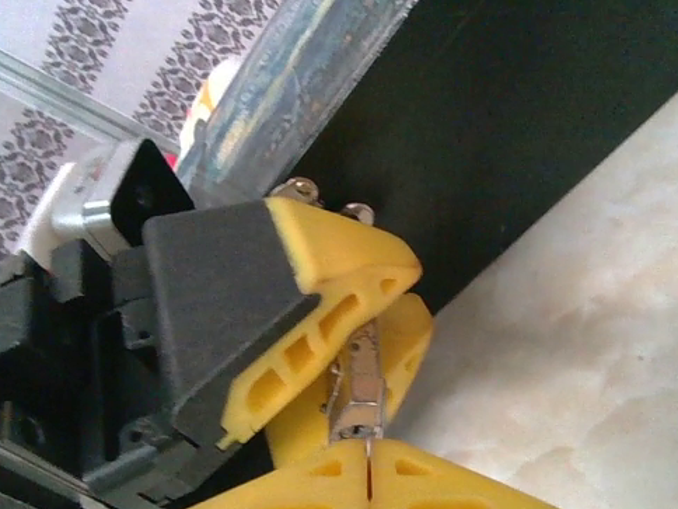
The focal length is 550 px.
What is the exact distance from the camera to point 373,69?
147mm

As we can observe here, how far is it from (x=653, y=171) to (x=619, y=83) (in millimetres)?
28

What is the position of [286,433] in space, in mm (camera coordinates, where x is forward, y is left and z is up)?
(149, 14, -49)

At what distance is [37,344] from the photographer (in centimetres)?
11.1

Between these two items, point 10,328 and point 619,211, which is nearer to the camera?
point 10,328

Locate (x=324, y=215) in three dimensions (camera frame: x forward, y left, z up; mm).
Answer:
(140, 4, 10)

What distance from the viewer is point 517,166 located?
0.575ft

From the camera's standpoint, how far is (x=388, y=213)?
17.9cm

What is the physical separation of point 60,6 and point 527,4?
0.718m

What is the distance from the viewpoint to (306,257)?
0.405 ft

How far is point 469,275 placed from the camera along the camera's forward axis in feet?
0.673

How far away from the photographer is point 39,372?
11.3cm

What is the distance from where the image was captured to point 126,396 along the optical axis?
0.405 ft

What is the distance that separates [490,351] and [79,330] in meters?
0.126

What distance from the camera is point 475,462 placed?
17.1cm

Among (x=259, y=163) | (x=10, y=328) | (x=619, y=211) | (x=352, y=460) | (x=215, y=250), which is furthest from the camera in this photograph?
(x=259, y=163)

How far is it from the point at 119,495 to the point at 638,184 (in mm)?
161

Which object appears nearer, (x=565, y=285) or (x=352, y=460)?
(x=352, y=460)

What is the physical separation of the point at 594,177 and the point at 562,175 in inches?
0.41

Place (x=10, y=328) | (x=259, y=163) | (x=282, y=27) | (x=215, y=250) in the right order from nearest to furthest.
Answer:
(x=10, y=328) → (x=215, y=250) → (x=259, y=163) → (x=282, y=27)

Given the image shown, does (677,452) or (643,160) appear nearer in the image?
(677,452)

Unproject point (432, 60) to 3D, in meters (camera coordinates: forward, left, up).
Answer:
(0.148, -0.025, 0.052)

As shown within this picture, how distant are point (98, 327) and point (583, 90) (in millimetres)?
148
